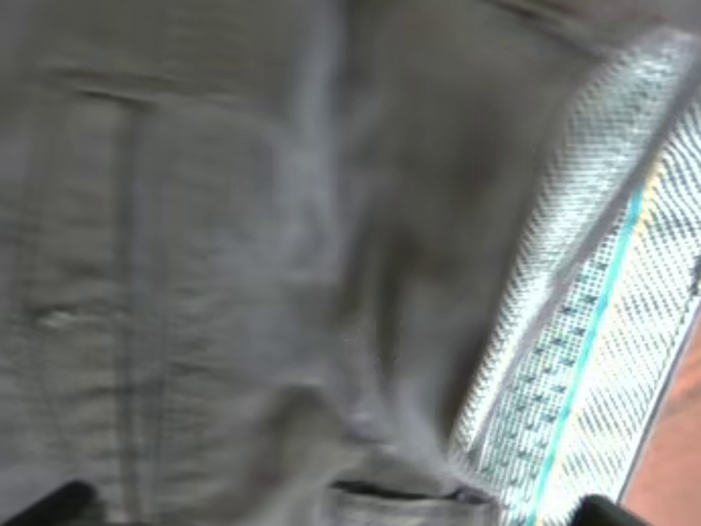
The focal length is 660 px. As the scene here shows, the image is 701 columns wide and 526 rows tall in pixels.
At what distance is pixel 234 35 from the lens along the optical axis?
6.96 inches

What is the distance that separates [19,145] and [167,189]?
4.1cm

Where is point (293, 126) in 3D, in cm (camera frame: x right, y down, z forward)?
(-1.6, -3.9, 19.0)

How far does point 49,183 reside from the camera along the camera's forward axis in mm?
187

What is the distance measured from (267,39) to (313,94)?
0.063ft

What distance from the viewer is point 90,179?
188mm

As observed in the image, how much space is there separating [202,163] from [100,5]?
0.158 ft

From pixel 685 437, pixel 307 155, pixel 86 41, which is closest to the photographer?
pixel 86 41

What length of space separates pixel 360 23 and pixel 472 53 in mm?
31

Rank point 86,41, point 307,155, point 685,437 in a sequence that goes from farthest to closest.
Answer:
point 685,437, point 307,155, point 86,41

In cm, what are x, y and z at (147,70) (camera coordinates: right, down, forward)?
(-5.4, -5.2, 17.7)

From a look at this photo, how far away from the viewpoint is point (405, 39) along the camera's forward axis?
7.10 inches

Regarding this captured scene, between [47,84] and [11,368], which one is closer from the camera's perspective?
[47,84]

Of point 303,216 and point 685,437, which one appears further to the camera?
point 685,437

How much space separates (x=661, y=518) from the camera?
0.303 m

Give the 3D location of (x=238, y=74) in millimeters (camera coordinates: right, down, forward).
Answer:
(-31, -51, 181)

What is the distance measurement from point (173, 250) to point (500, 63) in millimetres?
109

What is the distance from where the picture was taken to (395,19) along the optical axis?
7.05 inches

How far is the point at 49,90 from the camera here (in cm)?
17.5

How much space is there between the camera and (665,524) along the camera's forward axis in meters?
0.306

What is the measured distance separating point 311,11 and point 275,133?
0.112 feet

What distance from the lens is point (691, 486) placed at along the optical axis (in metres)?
0.295

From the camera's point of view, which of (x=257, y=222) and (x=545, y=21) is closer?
(x=545, y=21)
